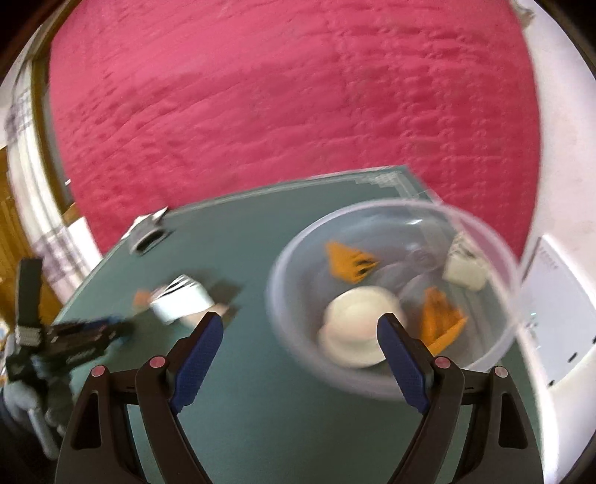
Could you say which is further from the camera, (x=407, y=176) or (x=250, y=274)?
(x=407, y=176)

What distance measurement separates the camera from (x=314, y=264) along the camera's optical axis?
0.788ft

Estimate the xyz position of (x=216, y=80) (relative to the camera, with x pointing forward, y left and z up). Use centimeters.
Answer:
(38.6, 18.5, 38.7)

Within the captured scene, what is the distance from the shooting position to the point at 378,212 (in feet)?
0.864

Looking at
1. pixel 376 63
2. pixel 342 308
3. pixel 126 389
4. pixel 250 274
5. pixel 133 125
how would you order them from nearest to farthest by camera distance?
pixel 126 389 < pixel 342 308 < pixel 250 274 < pixel 376 63 < pixel 133 125

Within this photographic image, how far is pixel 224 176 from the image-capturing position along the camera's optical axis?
52.7cm

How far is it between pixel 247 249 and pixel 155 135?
47.0 cm

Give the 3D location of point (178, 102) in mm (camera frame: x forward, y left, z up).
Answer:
(418, 295, 369)

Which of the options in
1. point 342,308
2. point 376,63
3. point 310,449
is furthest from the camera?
point 376,63

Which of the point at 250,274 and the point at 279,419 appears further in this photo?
the point at 250,274

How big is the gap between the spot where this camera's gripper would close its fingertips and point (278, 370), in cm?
6.6

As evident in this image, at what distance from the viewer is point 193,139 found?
0.476 metres

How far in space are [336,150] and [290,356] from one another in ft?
1.425

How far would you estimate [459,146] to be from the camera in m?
0.397

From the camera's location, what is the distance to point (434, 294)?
14.5 cm

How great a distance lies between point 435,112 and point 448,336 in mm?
483

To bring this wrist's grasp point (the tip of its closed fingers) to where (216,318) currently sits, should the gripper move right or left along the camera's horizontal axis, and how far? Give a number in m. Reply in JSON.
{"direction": "left", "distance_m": 0.041}

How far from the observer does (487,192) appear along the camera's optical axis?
0.435 metres

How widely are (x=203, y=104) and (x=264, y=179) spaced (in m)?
0.245

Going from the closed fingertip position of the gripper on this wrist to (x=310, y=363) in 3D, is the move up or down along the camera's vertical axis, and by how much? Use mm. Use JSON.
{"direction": "down", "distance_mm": 32}

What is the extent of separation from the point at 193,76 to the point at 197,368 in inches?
23.07

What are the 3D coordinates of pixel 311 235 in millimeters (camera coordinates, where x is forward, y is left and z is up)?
(247, -13, 18)

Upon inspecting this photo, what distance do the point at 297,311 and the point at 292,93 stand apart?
0.440 metres

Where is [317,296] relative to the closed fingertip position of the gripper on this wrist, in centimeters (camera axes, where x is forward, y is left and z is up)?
(8.5, -1.7, -0.5)

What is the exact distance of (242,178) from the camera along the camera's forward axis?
0.526 meters

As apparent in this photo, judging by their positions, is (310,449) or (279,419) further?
(279,419)

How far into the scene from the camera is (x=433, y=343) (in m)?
0.117
